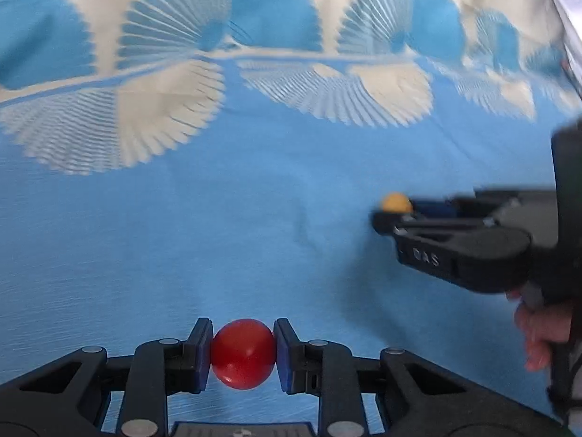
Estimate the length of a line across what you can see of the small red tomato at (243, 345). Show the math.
Actual span: about 2.8 cm
Endpoints: (243, 319), (243, 390)
Span in the image = 390 - 319 = 71 px
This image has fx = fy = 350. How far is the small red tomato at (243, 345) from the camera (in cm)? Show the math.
Depth = focal length * actual span / span in the image = 350 * 2.8 / 71 = 13.8 cm
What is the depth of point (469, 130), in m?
0.342
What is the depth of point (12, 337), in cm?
18.6
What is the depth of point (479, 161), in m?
0.308
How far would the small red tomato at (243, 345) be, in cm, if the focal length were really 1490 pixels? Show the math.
Depth = focal length * actual span / span in the image = 1490 * 2.8 / 71 = 58.8 cm
